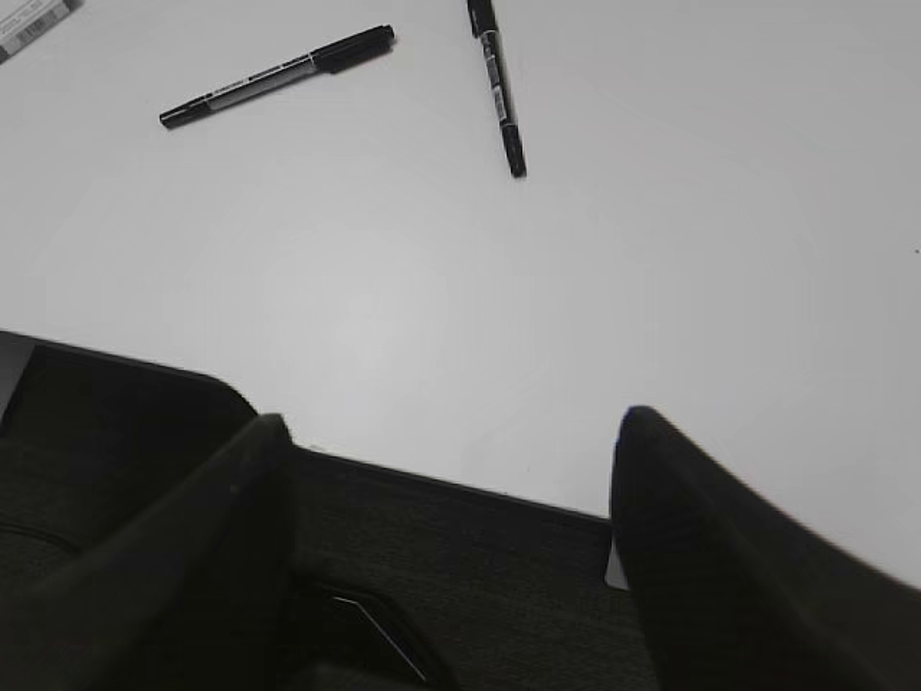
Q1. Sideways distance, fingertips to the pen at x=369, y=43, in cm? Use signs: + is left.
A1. 4.3

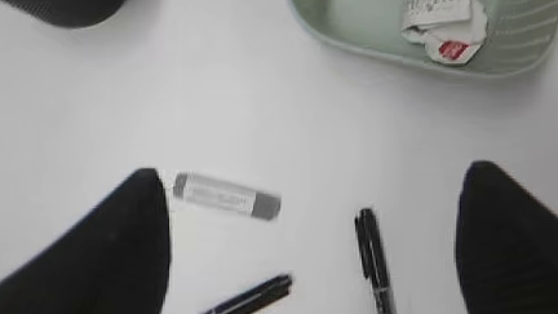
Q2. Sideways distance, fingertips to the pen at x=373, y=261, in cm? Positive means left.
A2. -3.8

